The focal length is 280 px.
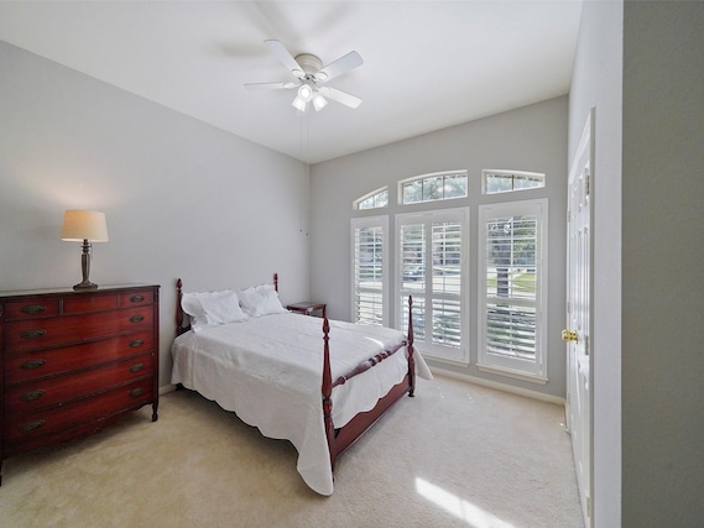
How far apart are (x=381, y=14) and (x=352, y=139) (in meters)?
1.98

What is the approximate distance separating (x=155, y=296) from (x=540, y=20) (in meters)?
3.76

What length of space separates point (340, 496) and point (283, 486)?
38 centimetres

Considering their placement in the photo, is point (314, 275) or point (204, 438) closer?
point (204, 438)

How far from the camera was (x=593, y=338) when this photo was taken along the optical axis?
1.32m

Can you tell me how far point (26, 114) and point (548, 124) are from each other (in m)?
4.73

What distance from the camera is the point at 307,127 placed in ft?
11.5

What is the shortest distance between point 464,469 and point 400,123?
346 cm

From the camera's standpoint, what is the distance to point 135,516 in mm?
1565

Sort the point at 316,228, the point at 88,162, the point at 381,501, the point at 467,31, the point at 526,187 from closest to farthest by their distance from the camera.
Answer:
the point at 381,501, the point at 467,31, the point at 88,162, the point at 526,187, the point at 316,228

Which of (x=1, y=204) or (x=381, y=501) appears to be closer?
(x=381, y=501)

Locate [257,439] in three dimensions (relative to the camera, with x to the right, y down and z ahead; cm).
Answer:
(-79, 146, 229)

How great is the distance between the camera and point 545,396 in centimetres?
297

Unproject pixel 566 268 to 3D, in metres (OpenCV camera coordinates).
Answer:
(2.11, 0.05, 2.85)

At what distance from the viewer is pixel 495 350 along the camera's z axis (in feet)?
10.6

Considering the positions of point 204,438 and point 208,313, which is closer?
point 204,438

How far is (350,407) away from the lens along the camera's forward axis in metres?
2.03

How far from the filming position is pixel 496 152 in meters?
3.23

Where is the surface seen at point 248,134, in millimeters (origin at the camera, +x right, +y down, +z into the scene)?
(-1416, -1754, 3714)

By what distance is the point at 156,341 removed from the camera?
8.41 ft

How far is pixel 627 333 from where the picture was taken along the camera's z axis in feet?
2.75

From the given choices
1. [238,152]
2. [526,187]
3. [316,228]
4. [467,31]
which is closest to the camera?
[467,31]

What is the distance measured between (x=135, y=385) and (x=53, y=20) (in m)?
2.85
